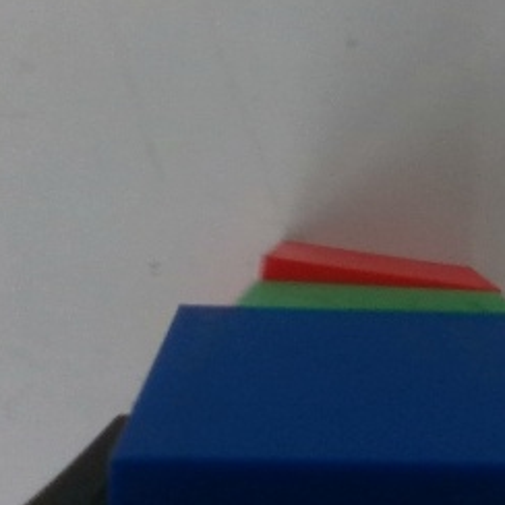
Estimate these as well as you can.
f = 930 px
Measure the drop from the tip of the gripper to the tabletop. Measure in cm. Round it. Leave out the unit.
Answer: 11
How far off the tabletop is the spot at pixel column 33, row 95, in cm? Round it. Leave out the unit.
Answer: 0
